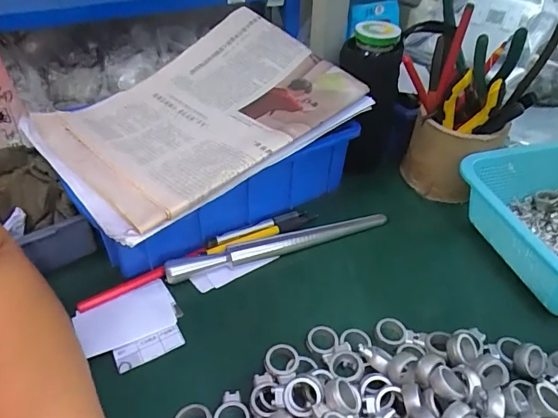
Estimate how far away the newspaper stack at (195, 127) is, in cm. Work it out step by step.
Edges: (71, 187), (309, 49)
Actual size ~ 27.9 cm
Size in the image = sqrt((309 - 71)**2 + (187 - 49)**2) = 275 px
Focal length ~ 430 px
Depth = focal length * actual size / size in the image = 430 * 27.9 / 275 = 43.6 cm
